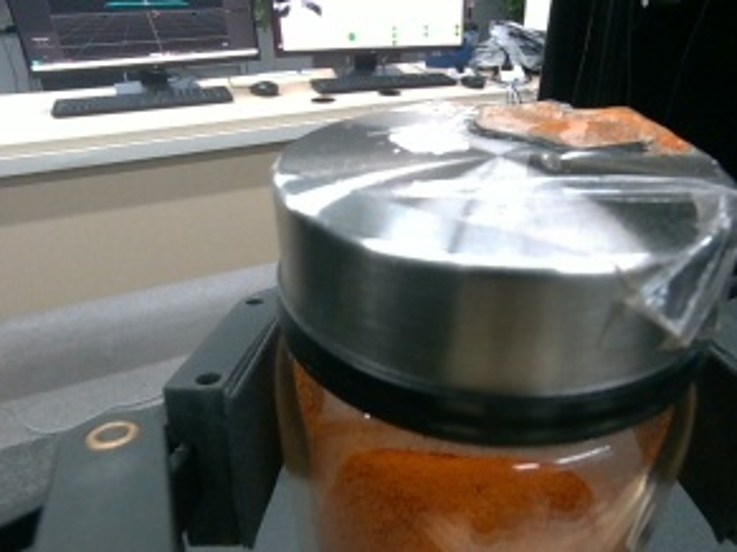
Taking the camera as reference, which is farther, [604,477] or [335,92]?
[335,92]

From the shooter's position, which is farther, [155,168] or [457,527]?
[155,168]

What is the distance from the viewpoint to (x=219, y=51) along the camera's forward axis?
1711 mm

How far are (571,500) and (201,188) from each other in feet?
4.784

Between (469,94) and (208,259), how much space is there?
875 millimetres

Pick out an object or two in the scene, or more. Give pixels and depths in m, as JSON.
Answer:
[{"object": "spice jar", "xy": [479, 358], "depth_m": 0.056}, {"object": "loose plastic wrap", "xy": [695, 269], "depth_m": 0.055}]

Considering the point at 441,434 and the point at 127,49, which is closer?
the point at 441,434

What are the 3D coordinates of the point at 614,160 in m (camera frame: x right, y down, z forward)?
(0.033, -0.016, 0.071)

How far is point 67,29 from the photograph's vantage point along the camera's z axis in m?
1.566

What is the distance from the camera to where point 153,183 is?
1381 mm

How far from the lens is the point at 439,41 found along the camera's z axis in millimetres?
1779

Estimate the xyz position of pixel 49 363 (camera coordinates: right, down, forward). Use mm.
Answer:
(-951, 263, 1735)

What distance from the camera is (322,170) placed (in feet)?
0.234

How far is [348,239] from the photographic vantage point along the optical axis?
0.059m

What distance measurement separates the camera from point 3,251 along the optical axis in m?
1.324

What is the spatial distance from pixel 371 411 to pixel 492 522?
0.020 meters

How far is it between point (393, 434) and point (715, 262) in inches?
1.62

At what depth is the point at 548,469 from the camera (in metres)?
0.062
